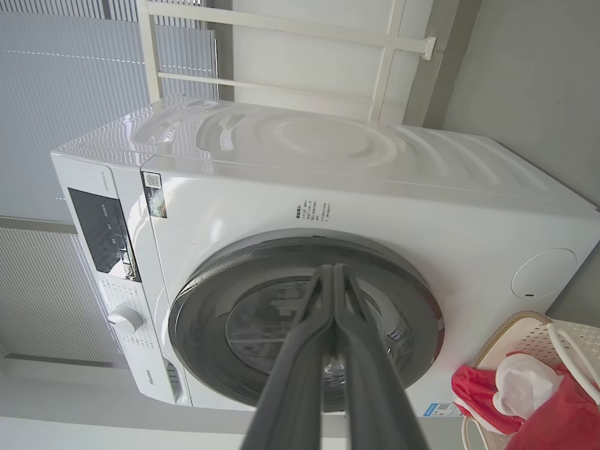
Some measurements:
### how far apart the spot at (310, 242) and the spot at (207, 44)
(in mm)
~1054 mm

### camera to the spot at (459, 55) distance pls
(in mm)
~1089 mm

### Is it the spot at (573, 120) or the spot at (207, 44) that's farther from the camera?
the spot at (207, 44)

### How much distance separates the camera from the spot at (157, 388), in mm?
~639 mm

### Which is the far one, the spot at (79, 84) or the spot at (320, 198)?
the spot at (79, 84)

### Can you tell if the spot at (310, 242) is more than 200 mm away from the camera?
yes

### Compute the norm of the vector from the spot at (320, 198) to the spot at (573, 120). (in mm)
~551 mm

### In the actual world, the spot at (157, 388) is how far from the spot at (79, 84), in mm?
~1247 mm

